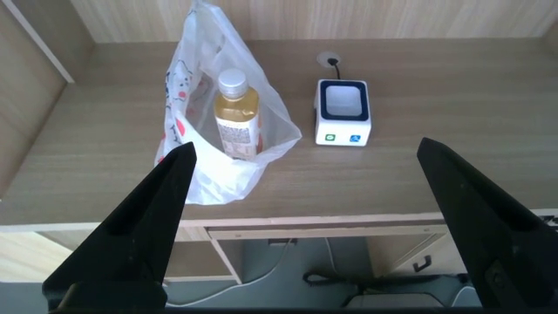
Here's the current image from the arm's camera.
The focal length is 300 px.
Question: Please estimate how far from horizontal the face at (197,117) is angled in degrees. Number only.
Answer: 5

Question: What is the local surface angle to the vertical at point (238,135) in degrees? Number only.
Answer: 1

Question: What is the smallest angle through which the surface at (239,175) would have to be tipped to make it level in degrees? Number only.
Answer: 75

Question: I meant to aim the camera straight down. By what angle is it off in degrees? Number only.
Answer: 35

